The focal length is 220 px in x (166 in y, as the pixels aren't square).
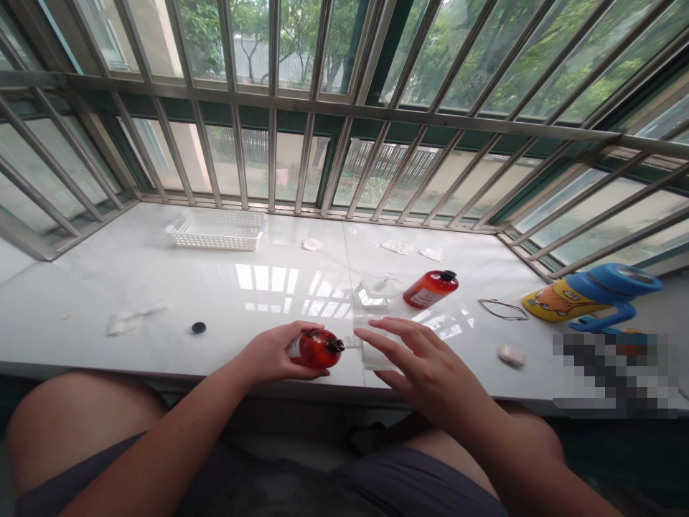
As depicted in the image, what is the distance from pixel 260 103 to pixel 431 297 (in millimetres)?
737

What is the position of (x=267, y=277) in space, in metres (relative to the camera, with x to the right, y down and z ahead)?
(-0.445, 0.143, 1.203)

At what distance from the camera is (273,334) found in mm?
339

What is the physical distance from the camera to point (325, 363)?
34.3cm

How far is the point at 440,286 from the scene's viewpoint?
53.8 cm

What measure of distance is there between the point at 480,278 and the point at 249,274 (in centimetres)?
110.2

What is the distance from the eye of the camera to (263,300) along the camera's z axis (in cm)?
145.9

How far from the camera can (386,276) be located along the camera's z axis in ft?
1.71

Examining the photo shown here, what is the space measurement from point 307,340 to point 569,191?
3.317 feet

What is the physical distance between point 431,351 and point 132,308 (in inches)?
22.37

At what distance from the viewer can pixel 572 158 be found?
2.600 ft

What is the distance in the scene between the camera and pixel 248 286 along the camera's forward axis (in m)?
1.30

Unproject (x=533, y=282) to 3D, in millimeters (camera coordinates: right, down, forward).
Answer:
(605, 106, 873)

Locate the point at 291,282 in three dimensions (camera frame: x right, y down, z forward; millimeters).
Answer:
(-331, 198, 1327)

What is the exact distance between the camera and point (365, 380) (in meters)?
0.43

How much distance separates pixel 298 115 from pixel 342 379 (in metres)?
0.84

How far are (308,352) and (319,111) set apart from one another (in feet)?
2.33

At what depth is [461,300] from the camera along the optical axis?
3.783 ft
